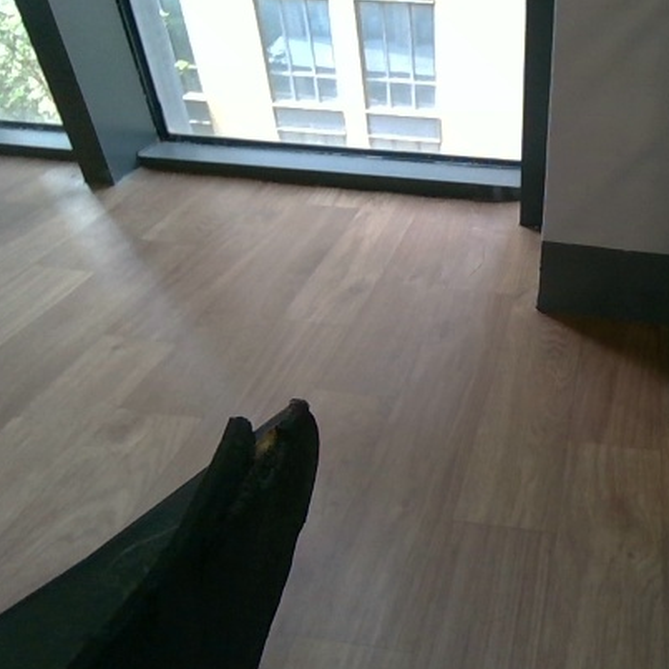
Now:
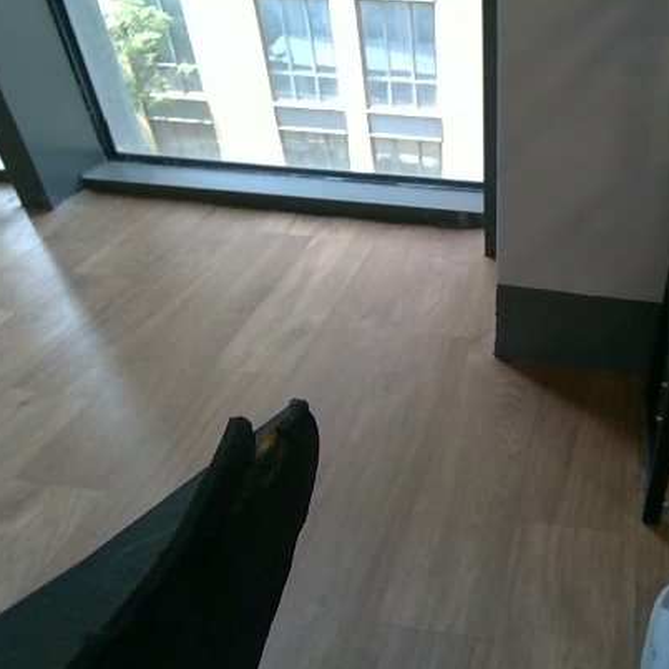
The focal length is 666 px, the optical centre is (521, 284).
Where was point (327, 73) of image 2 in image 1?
[327, 74]
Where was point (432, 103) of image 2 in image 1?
[431, 104]
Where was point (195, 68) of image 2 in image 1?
[194, 69]
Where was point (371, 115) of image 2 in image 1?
[369, 115]
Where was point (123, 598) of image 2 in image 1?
on the gripper
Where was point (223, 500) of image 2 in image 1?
on the gripper
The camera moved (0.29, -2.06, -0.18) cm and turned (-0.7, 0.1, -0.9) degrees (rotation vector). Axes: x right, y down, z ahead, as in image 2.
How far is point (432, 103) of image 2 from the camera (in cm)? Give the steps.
Match in image 1: (431, 104)
Lens distortion: small
With the camera's turn undone = (431, 104) rotated by (0.7, -0.1, 0.9) degrees = (432, 94)
Disparity in y = 94 - 103 = -9 px, too small to triangulate
Depth: about 117.0 cm
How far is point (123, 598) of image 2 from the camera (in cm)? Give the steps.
Match in image 1: it moves with the camera, so can't triangulate
Depth: about 6.1 cm
